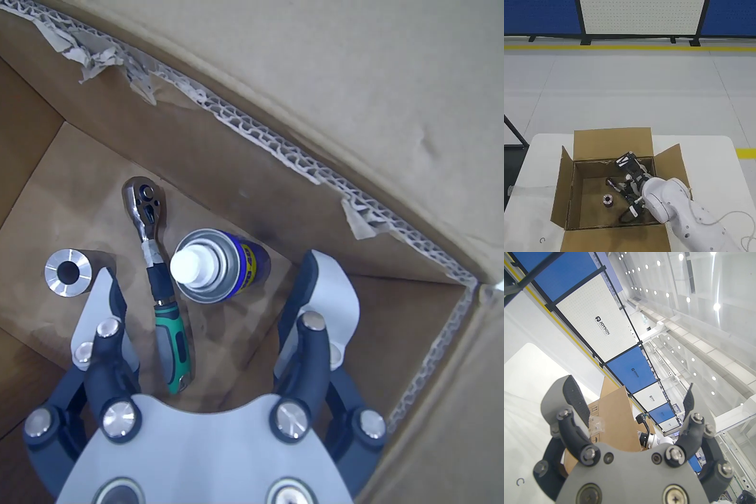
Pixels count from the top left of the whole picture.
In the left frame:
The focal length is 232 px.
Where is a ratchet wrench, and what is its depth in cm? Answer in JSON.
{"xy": [156, 267], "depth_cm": 19.9}
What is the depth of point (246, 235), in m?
0.229
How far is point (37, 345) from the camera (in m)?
0.220
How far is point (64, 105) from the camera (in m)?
0.172
